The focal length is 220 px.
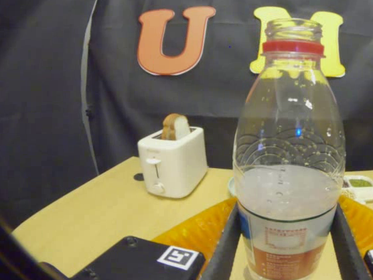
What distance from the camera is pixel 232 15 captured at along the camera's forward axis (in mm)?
653

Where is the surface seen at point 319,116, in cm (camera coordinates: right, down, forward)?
(5.8, -1.1, 8.4)

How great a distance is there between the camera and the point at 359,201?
1.196ft

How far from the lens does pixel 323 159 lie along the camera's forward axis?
0.085 meters

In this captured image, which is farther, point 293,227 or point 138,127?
point 138,127

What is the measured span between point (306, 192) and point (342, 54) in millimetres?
759

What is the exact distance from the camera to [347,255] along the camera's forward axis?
2.69 inches

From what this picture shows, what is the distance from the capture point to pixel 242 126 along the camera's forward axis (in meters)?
0.105

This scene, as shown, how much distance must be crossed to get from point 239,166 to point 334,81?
70.8 cm

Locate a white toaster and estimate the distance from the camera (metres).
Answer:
[172, 160], 0.488 metres

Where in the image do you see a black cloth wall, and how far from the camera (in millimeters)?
[206,103], 734 millimeters

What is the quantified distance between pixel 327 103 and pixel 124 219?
1.428 ft

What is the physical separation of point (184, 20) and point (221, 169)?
612mm

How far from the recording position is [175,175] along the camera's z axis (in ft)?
1.624

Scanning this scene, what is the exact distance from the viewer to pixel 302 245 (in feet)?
0.323

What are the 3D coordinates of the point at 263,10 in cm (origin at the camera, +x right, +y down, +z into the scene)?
(22.5, -52.5, 61.6)

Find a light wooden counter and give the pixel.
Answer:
[103,211]

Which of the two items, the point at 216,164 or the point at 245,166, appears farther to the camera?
the point at 216,164

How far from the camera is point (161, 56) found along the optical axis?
75.6 cm

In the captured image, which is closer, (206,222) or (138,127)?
(206,222)
